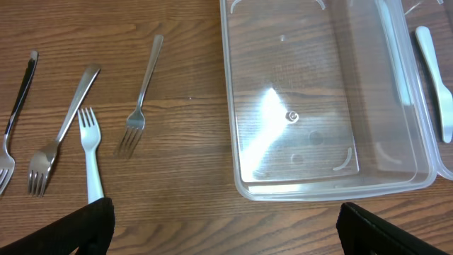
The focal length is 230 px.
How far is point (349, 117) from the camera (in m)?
0.316
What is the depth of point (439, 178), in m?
0.302
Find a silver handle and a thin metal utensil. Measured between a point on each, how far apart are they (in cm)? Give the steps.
Silver handle: pixel (92, 71), depth ≈ 31.9 cm
Thin metal utensil: pixel (129, 140), depth ≈ 30.1 cm
Offset in the image plane ≈ 11.4 cm
Depth offset = 31.9 - 30.1 = 1.8 cm
Total distance = sqrt(offset in the image plane^2 + depth offset^2) = sqrt(11.4^2 + 1.8^2) = 11.5 cm
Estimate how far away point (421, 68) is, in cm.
33.5
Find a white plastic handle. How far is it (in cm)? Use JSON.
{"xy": [93, 180], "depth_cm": 28.5}
